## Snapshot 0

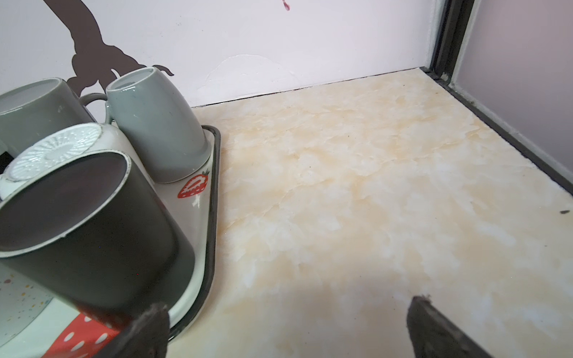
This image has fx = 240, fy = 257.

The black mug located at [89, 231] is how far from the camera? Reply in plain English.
12.5 cm or so.

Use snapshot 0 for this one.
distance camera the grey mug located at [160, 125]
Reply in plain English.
I'd say 24.7 cm.

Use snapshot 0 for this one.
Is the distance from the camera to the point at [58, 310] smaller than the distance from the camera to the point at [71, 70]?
Yes.

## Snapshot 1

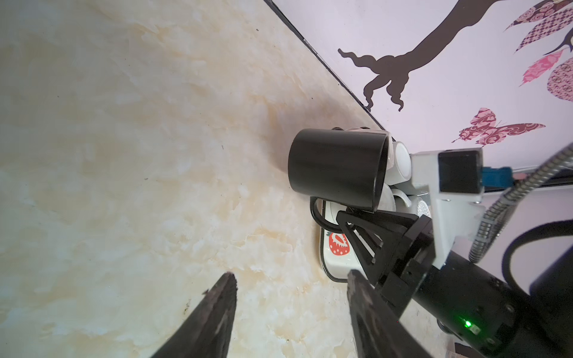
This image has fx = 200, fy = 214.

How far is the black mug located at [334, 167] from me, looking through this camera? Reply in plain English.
Estimated at 22.0 cm.

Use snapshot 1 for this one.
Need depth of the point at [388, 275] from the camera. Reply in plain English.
It's about 18.6 cm away.

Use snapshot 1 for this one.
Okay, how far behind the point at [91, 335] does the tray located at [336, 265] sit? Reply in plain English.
Around 18.7 cm, I think.

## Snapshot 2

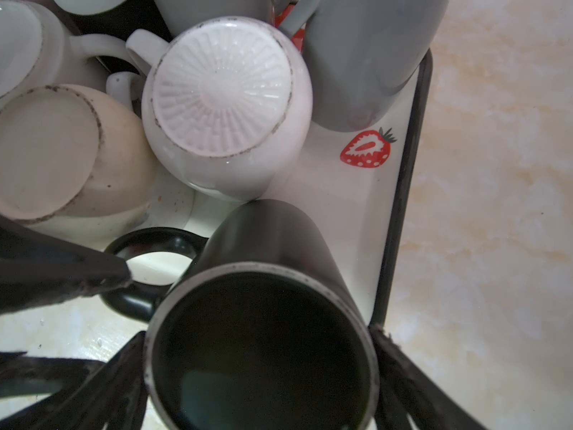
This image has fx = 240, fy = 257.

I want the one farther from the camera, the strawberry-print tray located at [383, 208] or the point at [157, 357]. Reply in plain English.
The strawberry-print tray located at [383, 208] is further away.

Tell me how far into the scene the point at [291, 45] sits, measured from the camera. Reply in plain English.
Depth: 12.2 cm.

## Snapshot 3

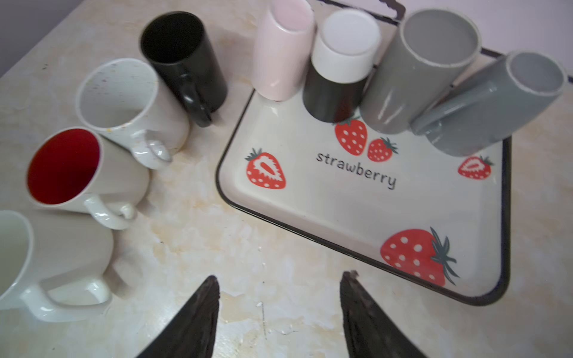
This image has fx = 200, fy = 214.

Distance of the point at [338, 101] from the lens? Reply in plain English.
About 25.9 cm from the camera.

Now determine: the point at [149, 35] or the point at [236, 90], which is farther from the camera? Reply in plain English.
Farther: the point at [236, 90]

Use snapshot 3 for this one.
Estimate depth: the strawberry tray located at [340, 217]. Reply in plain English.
It's 25.6 cm away.

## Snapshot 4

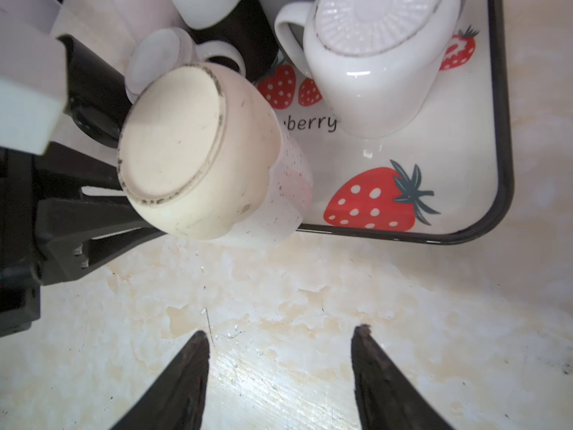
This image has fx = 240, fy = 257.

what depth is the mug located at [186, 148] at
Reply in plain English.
The camera is 10.8 cm from the mug located at [186, 148].

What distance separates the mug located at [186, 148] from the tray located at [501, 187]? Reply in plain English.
20.2 cm

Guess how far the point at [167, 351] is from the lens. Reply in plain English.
About 25.2 cm from the camera.

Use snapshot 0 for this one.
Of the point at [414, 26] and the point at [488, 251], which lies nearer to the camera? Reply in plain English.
The point at [488, 251], by the look of it.

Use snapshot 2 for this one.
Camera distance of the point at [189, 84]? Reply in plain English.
The camera is 11.6 cm from the point at [189, 84].

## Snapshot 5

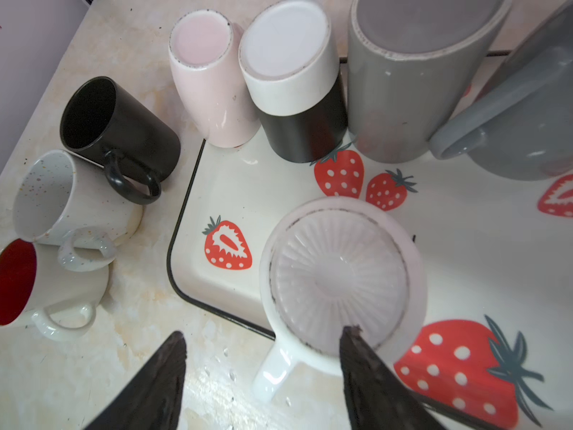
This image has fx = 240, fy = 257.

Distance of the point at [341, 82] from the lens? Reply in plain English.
The point at [341, 82] sits about 19.4 cm away.

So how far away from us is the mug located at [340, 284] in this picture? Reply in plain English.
Approximately 13.6 cm.

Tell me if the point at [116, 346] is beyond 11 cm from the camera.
Yes.

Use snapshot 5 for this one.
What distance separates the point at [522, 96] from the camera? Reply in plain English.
Roughly 14.7 cm from the viewpoint.

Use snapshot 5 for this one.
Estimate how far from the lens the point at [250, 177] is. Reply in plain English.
It's about 26.5 cm away.

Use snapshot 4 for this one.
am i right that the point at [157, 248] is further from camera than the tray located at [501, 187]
Yes.

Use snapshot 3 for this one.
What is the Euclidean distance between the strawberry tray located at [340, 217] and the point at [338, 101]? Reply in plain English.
Close to 14.0 cm.

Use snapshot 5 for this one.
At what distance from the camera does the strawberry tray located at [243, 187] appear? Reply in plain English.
Its depth is about 26.4 cm.

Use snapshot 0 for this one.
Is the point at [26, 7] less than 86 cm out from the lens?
Yes.

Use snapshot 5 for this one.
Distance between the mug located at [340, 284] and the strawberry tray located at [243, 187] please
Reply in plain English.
Somewhere around 16.3 cm.

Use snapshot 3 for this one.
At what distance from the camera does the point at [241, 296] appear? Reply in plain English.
23.6 cm.

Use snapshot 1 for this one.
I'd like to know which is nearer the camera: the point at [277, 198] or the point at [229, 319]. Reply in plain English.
The point at [229, 319] sits closer.

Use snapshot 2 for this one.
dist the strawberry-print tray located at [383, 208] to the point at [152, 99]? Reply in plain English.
Around 17.4 cm, point to point.

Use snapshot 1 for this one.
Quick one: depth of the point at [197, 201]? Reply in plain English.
It's roughly 22.9 cm from the lens.

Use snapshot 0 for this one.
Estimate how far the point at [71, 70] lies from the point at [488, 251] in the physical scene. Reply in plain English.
approx 64.0 cm

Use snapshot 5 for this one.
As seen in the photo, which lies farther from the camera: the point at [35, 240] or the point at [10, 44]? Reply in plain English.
The point at [10, 44] is further away.

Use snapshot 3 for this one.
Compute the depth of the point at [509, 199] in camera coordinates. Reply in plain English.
Around 24.9 cm.

